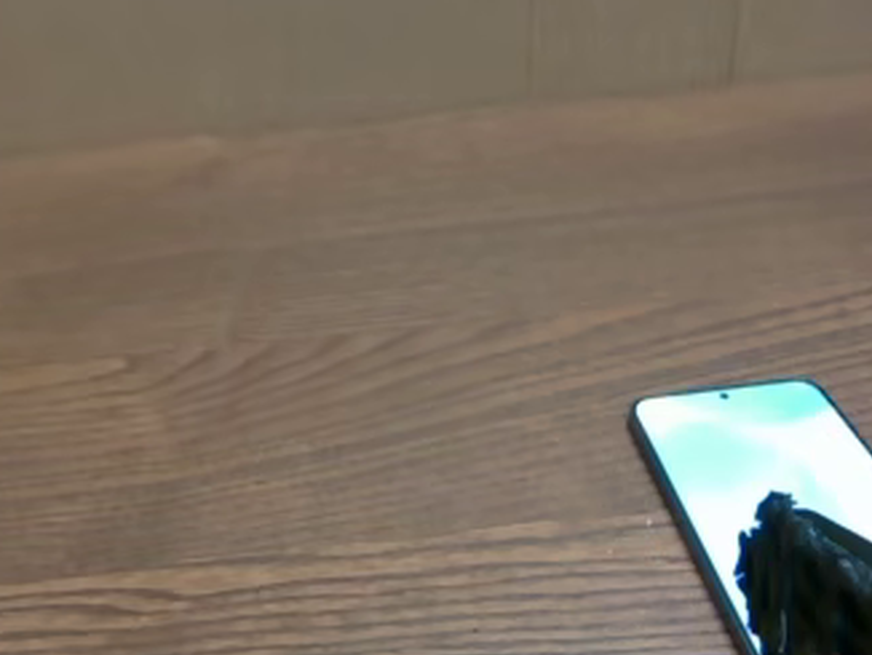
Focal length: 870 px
**Does the phone at (747,439) lie closer than 400 mm to the tips of the claw?**
yes

